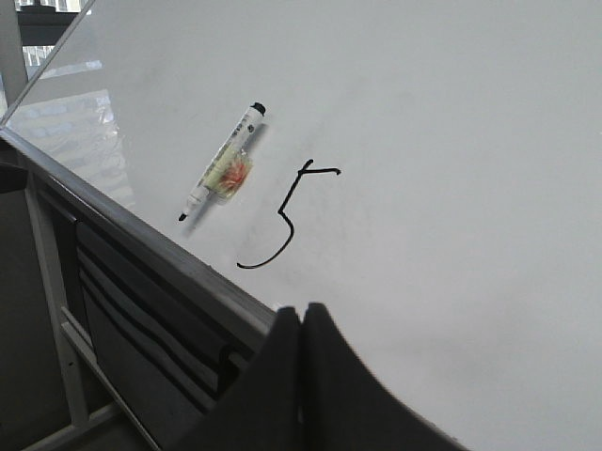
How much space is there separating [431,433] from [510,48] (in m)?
0.345

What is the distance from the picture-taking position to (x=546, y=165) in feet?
0.967

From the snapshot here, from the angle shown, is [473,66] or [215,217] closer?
[473,66]

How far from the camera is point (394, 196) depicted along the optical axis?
346mm

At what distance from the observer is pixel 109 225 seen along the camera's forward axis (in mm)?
536

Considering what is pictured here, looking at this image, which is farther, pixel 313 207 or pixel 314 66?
pixel 314 66

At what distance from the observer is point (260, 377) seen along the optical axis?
0.080 m

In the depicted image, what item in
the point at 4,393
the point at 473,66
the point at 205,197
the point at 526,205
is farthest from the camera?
the point at 4,393

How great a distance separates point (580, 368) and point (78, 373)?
3.745 feet

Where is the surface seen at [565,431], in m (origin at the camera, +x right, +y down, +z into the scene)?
(0.132, 0.110, 0.235)

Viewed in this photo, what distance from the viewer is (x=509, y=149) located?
0.313 metres

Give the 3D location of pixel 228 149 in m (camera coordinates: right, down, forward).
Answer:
(-0.073, -0.062, 0.436)

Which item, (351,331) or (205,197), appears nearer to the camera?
(351,331)

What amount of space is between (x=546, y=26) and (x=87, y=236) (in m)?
0.572

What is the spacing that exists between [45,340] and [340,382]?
114.5cm

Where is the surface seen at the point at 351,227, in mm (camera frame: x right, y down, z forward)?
(36, 9, 355)

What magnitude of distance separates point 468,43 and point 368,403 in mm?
355

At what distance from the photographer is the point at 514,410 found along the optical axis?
0.251 metres

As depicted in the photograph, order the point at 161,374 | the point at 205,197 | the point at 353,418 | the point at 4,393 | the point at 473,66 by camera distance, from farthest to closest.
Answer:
the point at 4,393
the point at 161,374
the point at 205,197
the point at 473,66
the point at 353,418

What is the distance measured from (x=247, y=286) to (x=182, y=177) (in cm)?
16.7

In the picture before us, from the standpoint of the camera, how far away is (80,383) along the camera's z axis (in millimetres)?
1122

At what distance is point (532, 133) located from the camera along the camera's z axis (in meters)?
0.308

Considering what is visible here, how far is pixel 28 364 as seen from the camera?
1.034 m
